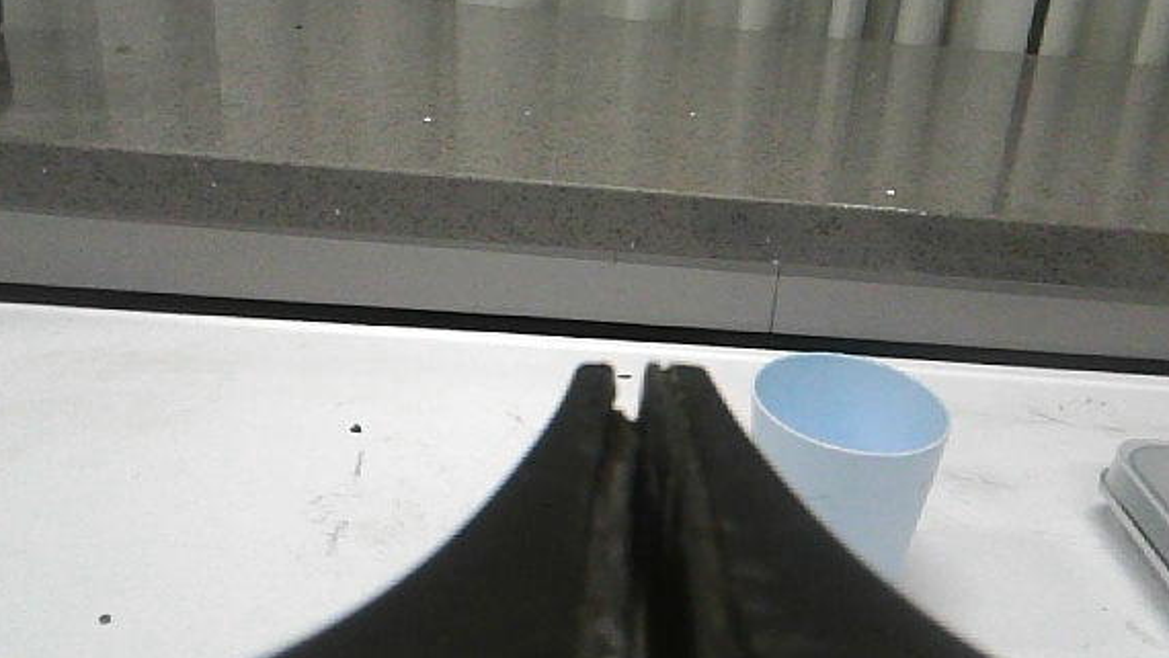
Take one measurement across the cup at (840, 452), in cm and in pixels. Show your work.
Real span ≈ 7.0 cm
Endpoints: (751, 419), (931, 487)
Span in pixels = √((931 - 751)² + (487 - 419)²) = 192 px
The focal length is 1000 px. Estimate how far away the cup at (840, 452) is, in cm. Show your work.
Distance from the camera = focal length · real span / span in pixels = 1000 · 7.0 / 192 = 36.5 cm
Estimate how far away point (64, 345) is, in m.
0.537
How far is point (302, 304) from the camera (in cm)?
59.6
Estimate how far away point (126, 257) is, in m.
0.580
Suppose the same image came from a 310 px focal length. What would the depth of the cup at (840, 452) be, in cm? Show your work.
Distance from the camera = focal length · real span / span in pixels = 310 · 7.0 / 192 = 11.3 cm
